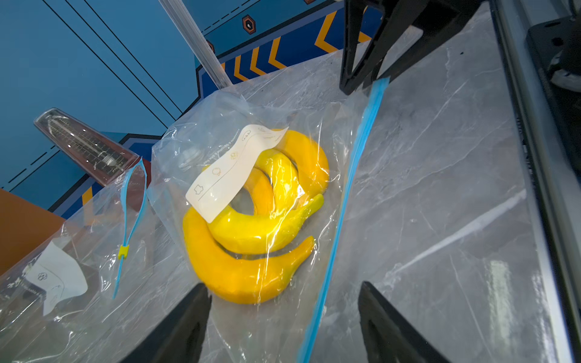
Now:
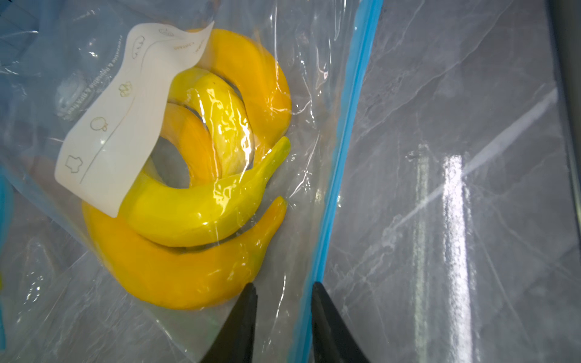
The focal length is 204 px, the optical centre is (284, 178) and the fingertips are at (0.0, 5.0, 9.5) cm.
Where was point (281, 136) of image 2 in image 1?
[319, 193]
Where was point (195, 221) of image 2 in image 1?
[254, 232]
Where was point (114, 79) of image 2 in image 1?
[229, 149]
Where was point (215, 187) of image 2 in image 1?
[271, 214]
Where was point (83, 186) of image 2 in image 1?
[199, 202]
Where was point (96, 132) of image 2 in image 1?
[214, 175]
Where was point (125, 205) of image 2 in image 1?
[217, 218]
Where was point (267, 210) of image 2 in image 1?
[300, 244]
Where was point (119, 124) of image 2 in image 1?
[226, 173]
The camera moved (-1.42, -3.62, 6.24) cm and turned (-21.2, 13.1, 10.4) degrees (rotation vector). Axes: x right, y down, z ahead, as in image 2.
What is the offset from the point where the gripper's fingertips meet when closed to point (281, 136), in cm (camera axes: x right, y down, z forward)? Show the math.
Same point in image 1: (319, 193)
Lens distortion: small, but non-square pixels can throw off triangulation
Estimated depth ≈ 13.8 cm
Right of the camera = (x − centre x) × depth ÷ focal length = (281 − 284) × 13.8 ÷ 204 = -0.2 cm
Down from the camera = (y − centre y) × depth ÷ focal length = (136 − 178) × 13.8 ÷ 204 = -2.8 cm
From the fingertips = (right, down, depth) − fingertips = (-0.2, -2.8, 13.8) − (0.0, 5.0, 9.5) = (-0.2, -7.8, 4.3) cm
Between the fingers? no
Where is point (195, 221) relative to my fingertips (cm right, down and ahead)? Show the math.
Same point in image 1: (254, 232)
Lens distortion: small
With the camera's turn undone = (254, 232) rotated by (21.2, -13.1, -10.4) degrees = (209, 165)
Disparity in y = 165 − 221 = -56 px
Pixels from centre = 165 − 178 = -13 px
Depth = (focal length × move down − pixels from centre × move ahead) ÷ disparity = (204 × (-3.62) − (-13) × 6.24) ÷ (-56) = (-738.48 − (-81.12)) ÷ (-56) = -657.36 ÷ (-56) = 11.7 cm
Right of the camera ≈ -5.1 cm
Down from the camera ≈ 2.3 cm
From the fingertips = (right, down, depth) − fingertips = (-5.1, 2.3, 11.7) − (0.0, 5.0, 9.5) = (-5.1, -2.7, 2.2) cm
Between the fingers? no
